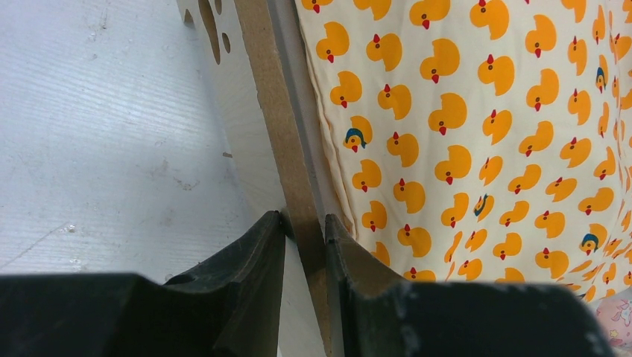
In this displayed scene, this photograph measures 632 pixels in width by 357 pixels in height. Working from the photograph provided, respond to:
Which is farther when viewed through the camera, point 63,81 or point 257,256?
point 63,81

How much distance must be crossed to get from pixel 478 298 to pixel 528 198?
22.1 centimetres

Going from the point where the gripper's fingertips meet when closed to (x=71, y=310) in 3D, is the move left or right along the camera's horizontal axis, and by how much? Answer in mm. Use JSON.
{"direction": "left", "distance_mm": 19}

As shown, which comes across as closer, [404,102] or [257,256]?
[257,256]

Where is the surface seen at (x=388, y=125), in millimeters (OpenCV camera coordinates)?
(47, -36, 202)

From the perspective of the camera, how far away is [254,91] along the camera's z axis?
11.6 cm

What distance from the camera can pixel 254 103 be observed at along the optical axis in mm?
120

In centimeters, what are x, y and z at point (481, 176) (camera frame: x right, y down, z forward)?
(10.3, -0.4, 19.7)

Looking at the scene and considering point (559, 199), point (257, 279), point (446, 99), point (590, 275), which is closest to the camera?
point (257, 279)

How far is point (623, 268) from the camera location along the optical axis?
0.25m

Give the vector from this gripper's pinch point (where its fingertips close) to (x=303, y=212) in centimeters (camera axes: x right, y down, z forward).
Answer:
(0.1, -0.5, -2.3)

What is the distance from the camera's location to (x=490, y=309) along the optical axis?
0.03 meters

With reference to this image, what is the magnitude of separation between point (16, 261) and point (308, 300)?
21.5cm

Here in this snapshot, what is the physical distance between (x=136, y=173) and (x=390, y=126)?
0.19 m

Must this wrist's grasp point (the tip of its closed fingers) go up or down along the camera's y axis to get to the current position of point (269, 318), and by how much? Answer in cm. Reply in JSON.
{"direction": "down", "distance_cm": 3.0}

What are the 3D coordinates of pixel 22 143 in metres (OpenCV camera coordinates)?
(-0.193, -0.026, 0.211)

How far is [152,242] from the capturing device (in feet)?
0.82

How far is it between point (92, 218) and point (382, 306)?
0.26 meters

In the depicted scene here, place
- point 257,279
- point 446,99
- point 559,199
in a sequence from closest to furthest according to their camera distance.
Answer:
point 257,279, point 446,99, point 559,199

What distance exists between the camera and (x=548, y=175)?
0.684 ft

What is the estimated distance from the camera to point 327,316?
0.451 ft

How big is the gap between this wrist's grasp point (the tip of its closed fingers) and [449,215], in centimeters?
9.7

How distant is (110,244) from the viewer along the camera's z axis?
0.24 metres

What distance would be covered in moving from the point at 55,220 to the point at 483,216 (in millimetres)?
292

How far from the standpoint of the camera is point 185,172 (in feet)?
0.83

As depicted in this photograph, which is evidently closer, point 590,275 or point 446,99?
point 446,99

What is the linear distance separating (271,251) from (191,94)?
0.18 metres
